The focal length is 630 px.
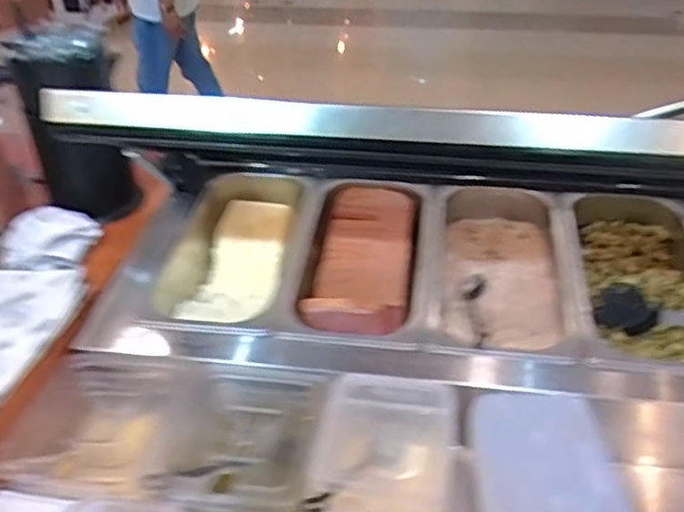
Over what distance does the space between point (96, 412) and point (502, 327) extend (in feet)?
1.548

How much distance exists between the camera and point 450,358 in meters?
0.683

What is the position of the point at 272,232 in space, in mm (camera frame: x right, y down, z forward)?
(-98, -33, 898)

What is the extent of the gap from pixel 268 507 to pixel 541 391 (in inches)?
11.72

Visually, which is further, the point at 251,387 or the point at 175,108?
the point at 251,387

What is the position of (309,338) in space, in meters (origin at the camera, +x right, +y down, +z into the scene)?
(-0.035, 0.092, 0.705)

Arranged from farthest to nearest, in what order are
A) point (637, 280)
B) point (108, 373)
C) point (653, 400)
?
point (637, 280)
point (108, 373)
point (653, 400)

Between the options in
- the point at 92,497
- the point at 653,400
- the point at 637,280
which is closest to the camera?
the point at 92,497

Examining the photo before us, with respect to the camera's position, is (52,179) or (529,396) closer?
(529,396)

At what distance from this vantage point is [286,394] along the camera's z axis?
2.206 ft

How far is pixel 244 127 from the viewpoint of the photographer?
60.8 cm

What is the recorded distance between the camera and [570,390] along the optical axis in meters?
0.657

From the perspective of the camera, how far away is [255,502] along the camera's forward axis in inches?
21.75

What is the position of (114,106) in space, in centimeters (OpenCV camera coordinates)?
(-21.4, -14.1, 60.5)

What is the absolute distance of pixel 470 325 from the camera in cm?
75.2

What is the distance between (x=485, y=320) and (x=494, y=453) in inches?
8.54

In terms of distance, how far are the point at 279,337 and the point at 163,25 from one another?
2.318 m

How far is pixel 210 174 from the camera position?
2.942ft

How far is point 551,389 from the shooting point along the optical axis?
2.184 ft

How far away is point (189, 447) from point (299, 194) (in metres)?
0.392

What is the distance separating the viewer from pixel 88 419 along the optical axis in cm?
68.9

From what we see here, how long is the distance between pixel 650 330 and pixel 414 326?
0.278 m

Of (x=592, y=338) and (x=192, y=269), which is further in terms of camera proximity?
(x=192, y=269)
